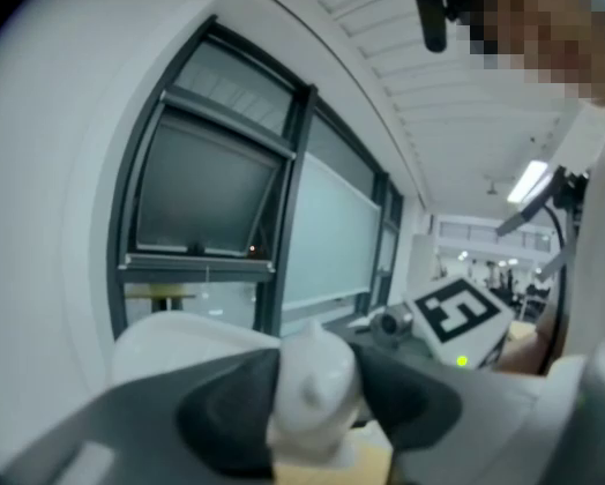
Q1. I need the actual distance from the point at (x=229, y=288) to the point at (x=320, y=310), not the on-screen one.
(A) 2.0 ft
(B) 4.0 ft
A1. (B)

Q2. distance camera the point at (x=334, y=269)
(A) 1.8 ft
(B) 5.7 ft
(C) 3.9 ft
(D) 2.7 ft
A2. (B)

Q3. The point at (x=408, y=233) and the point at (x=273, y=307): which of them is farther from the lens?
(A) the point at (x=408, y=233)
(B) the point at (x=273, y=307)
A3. (A)

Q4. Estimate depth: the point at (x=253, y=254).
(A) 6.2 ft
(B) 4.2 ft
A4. (B)

